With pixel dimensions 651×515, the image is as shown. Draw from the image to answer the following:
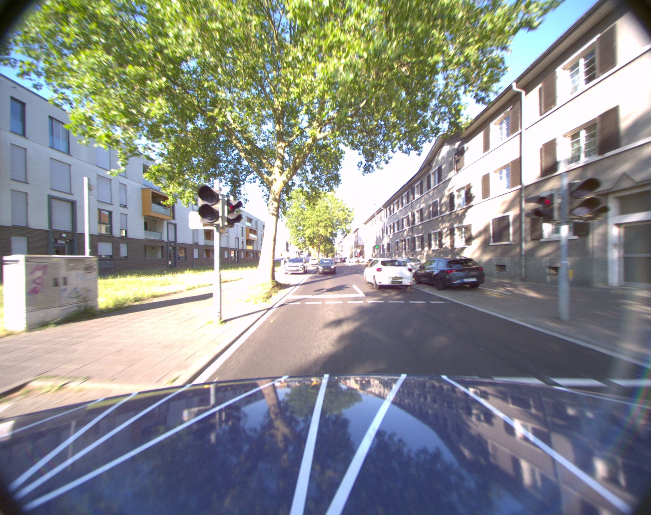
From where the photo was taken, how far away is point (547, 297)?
8114 millimetres

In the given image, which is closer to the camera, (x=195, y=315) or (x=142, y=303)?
(x=195, y=315)

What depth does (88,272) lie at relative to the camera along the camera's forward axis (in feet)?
18.3

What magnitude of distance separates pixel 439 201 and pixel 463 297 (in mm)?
13374

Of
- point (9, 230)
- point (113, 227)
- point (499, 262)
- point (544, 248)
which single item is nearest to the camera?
point (544, 248)

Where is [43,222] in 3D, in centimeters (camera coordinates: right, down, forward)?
(-1976, -264, 1595)

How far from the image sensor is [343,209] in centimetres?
5209

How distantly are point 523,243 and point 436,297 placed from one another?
6131mm

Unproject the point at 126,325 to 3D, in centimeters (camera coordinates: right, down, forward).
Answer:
(-465, 152, 530)

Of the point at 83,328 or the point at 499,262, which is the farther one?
the point at 499,262

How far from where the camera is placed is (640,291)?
7544mm

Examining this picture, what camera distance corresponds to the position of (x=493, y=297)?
8.61 meters

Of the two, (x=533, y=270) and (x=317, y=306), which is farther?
(x=533, y=270)

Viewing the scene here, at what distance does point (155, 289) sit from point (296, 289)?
622 cm

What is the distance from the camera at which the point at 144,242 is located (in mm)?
24762

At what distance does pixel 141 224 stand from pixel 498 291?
31170 millimetres

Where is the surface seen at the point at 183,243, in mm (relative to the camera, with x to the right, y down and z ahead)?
(-19690, -2354, 31517)

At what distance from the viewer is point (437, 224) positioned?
2028 centimetres

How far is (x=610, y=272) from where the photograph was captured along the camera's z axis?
8.14 metres

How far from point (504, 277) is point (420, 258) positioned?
37.7ft

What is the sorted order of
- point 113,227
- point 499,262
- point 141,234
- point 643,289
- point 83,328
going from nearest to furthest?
point 83,328, point 643,289, point 499,262, point 113,227, point 141,234

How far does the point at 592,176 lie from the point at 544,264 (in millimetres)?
3734

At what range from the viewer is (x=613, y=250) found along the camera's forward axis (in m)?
8.09
